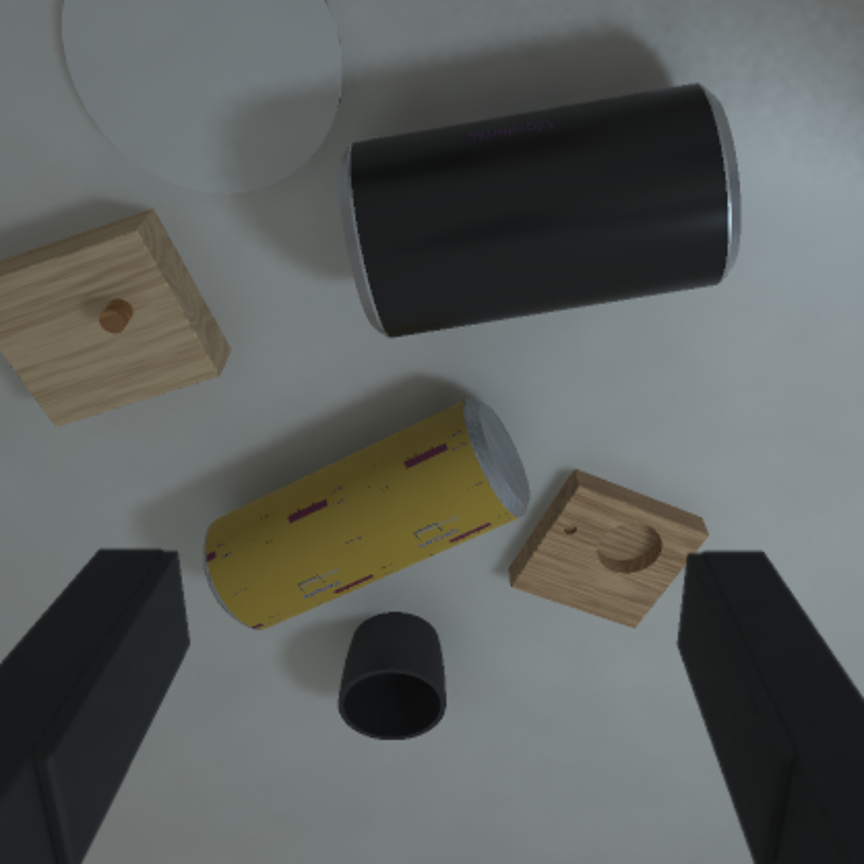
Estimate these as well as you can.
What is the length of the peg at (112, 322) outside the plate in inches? 0.4
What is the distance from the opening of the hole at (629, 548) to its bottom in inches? 0.4
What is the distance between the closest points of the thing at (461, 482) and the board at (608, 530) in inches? 1.0
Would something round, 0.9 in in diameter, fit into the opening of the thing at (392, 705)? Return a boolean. true
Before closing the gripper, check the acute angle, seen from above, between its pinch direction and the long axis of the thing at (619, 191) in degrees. 10
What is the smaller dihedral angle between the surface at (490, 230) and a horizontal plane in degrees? 17
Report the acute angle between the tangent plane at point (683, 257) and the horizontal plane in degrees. 18
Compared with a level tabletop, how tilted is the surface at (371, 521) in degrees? 27
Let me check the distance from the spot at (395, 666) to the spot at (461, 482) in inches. 4.7
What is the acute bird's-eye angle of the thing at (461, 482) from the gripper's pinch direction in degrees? 29
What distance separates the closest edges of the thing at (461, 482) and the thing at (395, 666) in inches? 1.7
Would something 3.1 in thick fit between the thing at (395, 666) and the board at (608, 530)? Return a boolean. false
